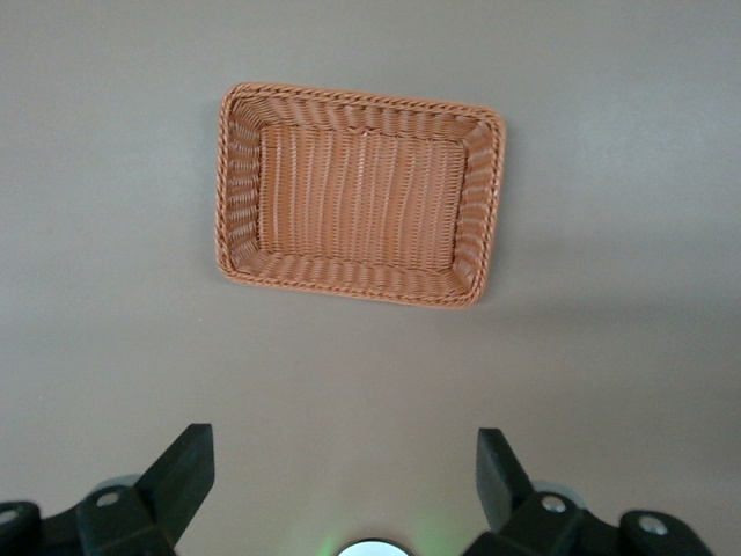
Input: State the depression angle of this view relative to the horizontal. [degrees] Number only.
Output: 79
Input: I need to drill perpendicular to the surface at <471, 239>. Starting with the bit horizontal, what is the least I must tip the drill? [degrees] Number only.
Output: 24
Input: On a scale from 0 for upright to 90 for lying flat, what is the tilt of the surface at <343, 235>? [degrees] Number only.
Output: 89
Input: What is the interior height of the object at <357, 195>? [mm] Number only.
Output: 57
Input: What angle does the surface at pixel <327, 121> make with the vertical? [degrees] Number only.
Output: 28
